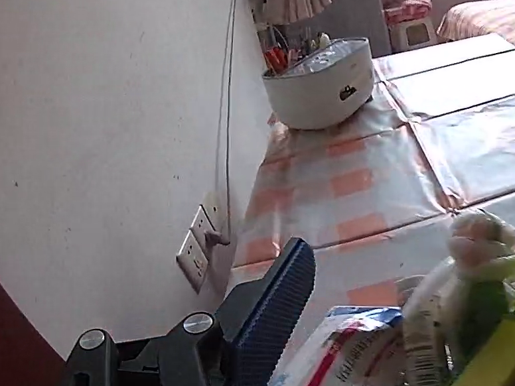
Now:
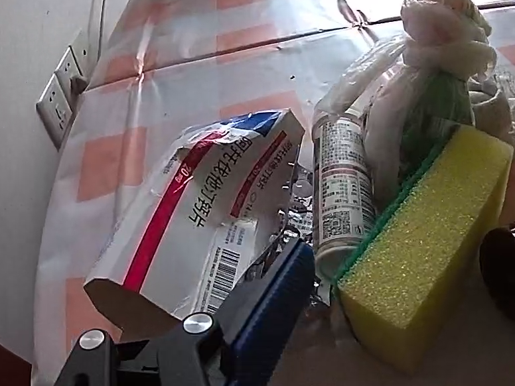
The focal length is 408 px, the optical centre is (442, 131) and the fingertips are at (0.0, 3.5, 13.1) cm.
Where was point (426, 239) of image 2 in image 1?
out of view
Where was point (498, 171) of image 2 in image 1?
out of view
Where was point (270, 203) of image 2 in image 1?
[393, 370]
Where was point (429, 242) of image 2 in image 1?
out of view
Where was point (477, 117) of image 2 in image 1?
[512, 307]
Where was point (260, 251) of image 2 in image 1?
out of view
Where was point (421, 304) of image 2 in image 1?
out of view
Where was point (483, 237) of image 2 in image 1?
out of view
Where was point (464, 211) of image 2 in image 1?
[498, 376]
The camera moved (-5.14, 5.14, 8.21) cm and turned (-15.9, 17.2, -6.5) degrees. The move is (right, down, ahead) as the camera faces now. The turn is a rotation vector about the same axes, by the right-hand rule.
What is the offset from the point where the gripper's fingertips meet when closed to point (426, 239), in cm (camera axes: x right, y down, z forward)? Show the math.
In image 1: out of view, so can't triangulate
Estimated depth ~ 12.9 cm
Right of the camera = (x - centre x) * depth / focal length = (426 - 442) * 12.9 / 408 = -0.5 cm
Down from the camera = (y - centre y) * depth / focal length = (239 - 131) * 12.9 / 408 = 3.4 cm
From the fingertips = (right, down, depth) - fingertips = (-0.5, 3.4, 12.9) - (0.0, 3.5, 13.1) = (-0.5, -0.1, -0.2) cm
If I closed now, would that point be between the fingertips? yes
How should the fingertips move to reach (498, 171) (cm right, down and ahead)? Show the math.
In image 1: out of view, so can't triangulate
Estimated depth ~ 15.5 cm
Right of the camera = (x - centre x) * depth / focal length = (498 - 442) * 15.5 / 408 = 2.1 cm
Down from the camera = (y - centre y) * depth / focal length = (171 - 131) * 15.5 / 408 = 1.5 cm
From the fingertips = (right, down, depth) - fingertips = (2.1, 1.5, 15.5) - (0.0, 3.5, 13.1) = (2.1, -2.0, 2.4) cm
If I closed now, would that point be between the fingertips? no
